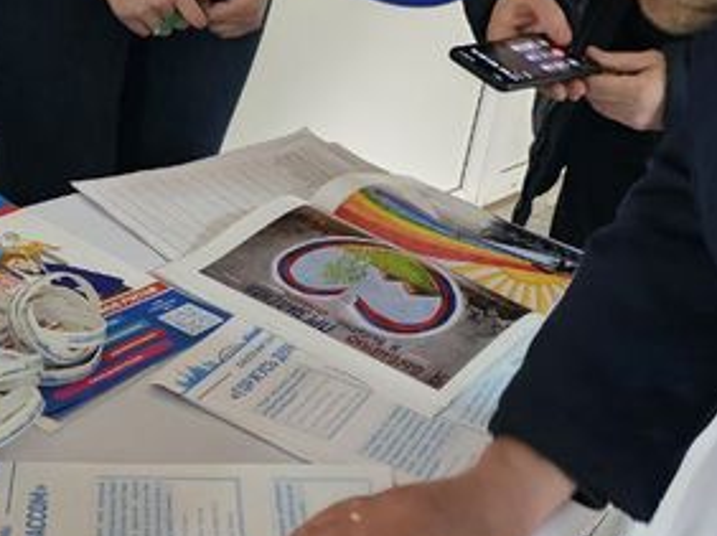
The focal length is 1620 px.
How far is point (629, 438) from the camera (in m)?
0.999
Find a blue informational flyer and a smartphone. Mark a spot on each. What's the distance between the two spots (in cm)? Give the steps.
Blue informational flyer: pixel (44, 255), depth ≈ 119.0 cm
Smartphone: pixel (519, 62), depth ≈ 144.5 cm
Offset in the image plane ≈ 39.9 cm
Depth offset = 144.5 - 119.0 = 25.5 cm
Straight-line distance = sqrt(offset in the image plane^2 + depth offset^2) = sqrt(39.9^2 + 25.5^2) = 47.4 cm
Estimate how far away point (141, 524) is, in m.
0.936
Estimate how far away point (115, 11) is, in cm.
153.3
